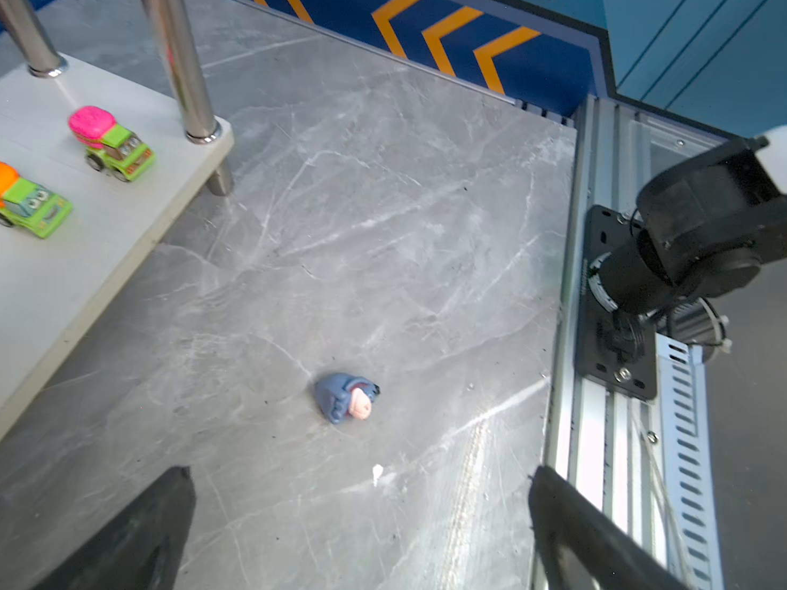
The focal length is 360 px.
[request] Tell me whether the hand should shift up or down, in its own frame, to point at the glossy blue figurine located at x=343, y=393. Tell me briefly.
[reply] Move the gripper down.
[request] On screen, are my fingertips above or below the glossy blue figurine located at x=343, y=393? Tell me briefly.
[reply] In the image, the fingertips are below the glossy blue figurine located at x=343, y=393.
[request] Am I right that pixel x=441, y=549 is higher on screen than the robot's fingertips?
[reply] No.
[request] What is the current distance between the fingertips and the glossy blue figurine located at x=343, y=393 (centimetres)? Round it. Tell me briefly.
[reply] It's 17 centimeters.
